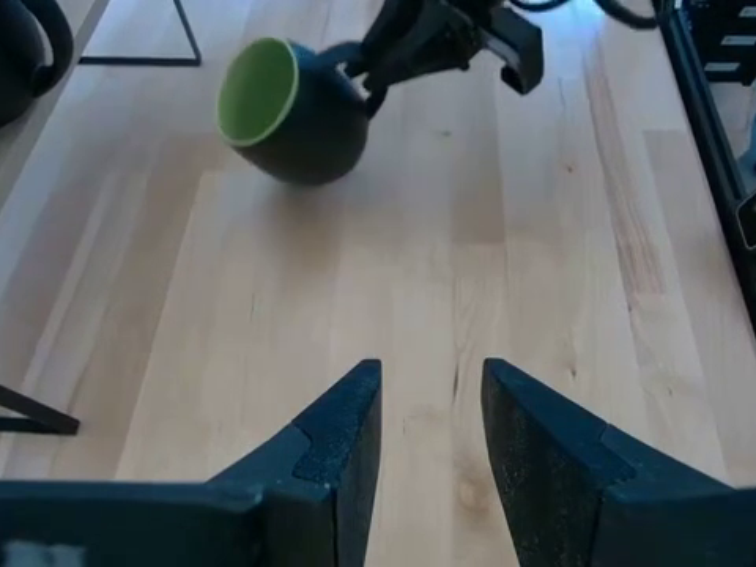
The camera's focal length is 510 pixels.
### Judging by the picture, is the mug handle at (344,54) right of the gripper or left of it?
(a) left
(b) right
a

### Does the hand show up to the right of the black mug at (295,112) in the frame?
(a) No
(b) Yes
b

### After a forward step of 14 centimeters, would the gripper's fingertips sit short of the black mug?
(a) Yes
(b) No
a

